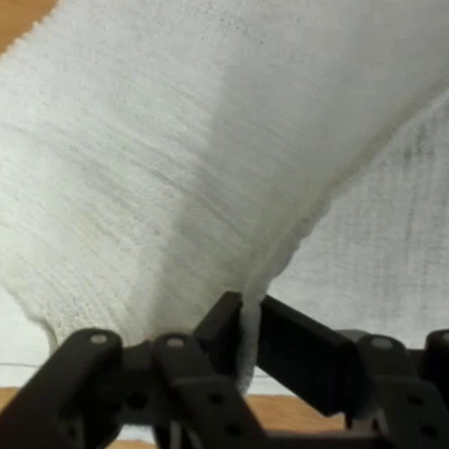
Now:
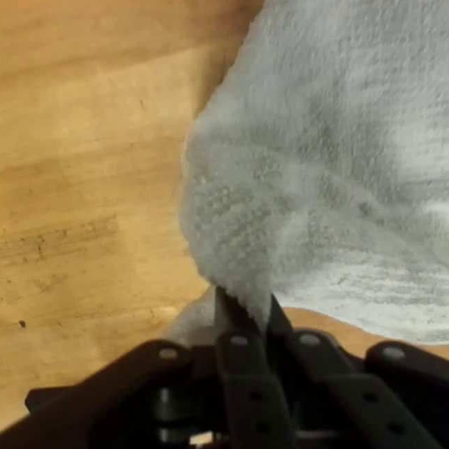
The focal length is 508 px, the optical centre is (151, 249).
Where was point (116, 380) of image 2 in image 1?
on the gripper
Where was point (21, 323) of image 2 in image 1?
out of view
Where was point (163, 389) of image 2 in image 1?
on the gripper
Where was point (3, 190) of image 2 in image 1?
out of view
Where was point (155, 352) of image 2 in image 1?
on the gripper
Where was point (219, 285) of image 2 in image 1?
moved
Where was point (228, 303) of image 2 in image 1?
on the gripper
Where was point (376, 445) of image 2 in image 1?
on the gripper
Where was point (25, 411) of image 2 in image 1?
out of view
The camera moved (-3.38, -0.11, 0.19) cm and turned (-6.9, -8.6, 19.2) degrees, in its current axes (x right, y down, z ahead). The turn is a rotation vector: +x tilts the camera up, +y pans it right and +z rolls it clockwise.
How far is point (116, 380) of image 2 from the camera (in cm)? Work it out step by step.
In image 1: it moves with the camera, so can't triangulate
Depth ≈ 11.0 cm
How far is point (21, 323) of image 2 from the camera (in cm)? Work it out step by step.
In image 1: out of view, so can't triangulate
Depth ≈ 36.1 cm
